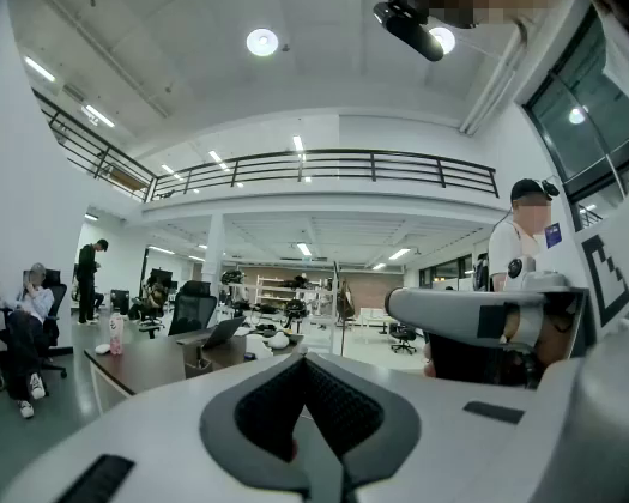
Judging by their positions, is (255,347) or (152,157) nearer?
(255,347)

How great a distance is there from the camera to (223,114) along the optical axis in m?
3.636

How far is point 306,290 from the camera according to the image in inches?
103.75

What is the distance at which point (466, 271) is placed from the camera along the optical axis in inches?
178.64

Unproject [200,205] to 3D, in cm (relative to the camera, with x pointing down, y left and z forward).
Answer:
(-92.0, 215.6, 306.8)

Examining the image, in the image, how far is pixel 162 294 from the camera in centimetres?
394.3

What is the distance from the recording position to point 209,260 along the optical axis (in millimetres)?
2745

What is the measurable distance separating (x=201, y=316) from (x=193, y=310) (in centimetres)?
12.4

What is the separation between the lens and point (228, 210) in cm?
296.2

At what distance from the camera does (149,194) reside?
3.485 meters

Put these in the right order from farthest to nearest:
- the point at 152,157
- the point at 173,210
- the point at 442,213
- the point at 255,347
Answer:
the point at 152,157 > the point at 173,210 > the point at 442,213 > the point at 255,347

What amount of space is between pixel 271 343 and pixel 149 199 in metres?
4.967

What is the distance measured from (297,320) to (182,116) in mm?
5898

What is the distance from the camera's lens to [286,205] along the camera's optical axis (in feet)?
9.391

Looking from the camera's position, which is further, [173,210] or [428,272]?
[428,272]

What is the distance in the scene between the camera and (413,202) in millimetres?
2710

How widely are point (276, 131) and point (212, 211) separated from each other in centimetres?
306.5

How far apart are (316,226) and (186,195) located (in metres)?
2.818

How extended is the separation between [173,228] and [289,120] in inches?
168.45

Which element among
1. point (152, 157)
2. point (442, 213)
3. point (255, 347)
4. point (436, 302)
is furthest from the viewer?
point (152, 157)

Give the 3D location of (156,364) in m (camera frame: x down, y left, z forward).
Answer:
(0.476, 0.673, 0.524)

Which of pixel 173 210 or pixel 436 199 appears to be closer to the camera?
pixel 436 199

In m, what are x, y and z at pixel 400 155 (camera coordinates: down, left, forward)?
(-1.838, -1.637, 3.107)
